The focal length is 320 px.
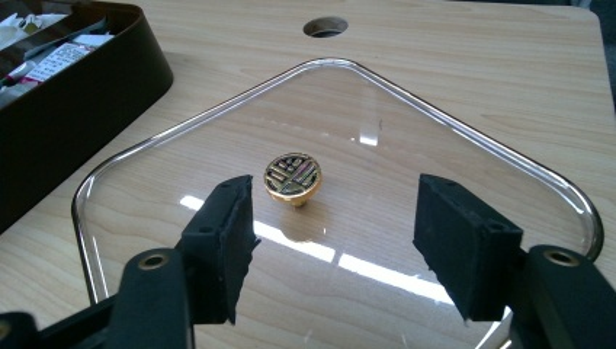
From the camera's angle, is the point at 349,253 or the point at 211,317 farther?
the point at 349,253

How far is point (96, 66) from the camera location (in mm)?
237

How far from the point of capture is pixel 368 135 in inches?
9.13

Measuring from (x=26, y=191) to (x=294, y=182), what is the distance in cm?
19.4

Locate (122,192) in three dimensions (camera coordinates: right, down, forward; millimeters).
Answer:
(-132, 13, 225)

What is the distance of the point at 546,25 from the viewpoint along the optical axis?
11.77 inches

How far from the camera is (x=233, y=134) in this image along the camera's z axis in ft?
0.823

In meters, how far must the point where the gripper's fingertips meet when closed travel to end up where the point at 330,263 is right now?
0.073

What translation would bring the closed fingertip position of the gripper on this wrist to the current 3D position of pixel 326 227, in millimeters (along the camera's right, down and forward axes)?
(2, 25, 74)

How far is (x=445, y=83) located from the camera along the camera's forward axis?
261mm

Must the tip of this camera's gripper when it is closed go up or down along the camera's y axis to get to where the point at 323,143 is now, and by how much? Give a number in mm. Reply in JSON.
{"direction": "up", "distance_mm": 29}

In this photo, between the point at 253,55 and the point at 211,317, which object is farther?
the point at 253,55

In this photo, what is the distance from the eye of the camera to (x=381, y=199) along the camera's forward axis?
19.5cm

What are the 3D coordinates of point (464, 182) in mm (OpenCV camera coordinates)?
(97, 5, 196)

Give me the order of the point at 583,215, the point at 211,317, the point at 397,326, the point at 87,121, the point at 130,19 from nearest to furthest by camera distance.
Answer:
the point at 211,317
the point at 397,326
the point at 583,215
the point at 87,121
the point at 130,19

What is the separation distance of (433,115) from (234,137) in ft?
0.503

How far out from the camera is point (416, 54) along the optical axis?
11.56 inches

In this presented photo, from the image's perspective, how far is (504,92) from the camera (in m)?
0.245

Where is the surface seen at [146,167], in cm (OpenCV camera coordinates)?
(-12.2, -0.5, 23.8)

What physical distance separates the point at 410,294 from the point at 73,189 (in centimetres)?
24.2

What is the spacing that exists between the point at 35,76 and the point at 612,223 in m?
0.403

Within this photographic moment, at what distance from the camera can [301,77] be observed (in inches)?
11.46

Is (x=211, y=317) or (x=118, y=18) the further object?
(x=118, y=18)

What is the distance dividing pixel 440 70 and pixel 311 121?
125 mm

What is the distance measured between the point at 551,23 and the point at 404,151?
0.737ft

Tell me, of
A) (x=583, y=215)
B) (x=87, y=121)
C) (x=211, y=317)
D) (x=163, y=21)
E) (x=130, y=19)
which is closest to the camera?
(x=211, y=317)

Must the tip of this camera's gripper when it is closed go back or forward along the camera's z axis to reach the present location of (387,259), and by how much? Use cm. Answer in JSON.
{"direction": "forward", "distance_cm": 5.7}
